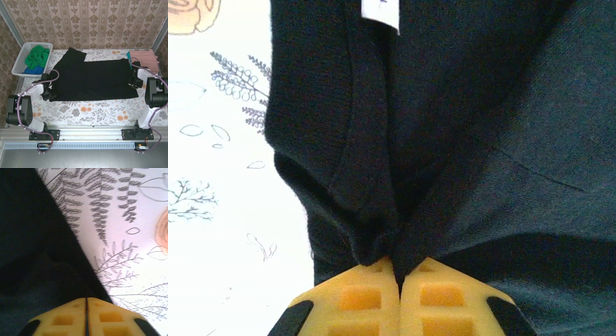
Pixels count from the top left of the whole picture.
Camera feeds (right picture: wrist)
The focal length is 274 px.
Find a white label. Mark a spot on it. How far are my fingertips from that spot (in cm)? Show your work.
Where the fingertips would meet: pixel (399, 267), depth ≈ 9.4 cm
White label: pixel (380, 14), depth ≈ 7.7 cm
Forward = object depth - fingertip depth = 7.7 - 9.4 = -1.7 cm
Right of the fingertips ≈ -0.6 cm
Down from the fingertips ≈ -7.8 cm
Distance = sqrt(forward^2 + right^2 + down^2) = sqrt((-1.7)^2 + (-0.6)^2 + (-7.8)^2) = 8.0 cm
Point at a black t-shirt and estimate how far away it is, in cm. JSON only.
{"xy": [469, 126], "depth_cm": 9.1}
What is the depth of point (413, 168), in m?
0.093
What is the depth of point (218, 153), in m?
0.087
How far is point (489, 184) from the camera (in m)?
0.089
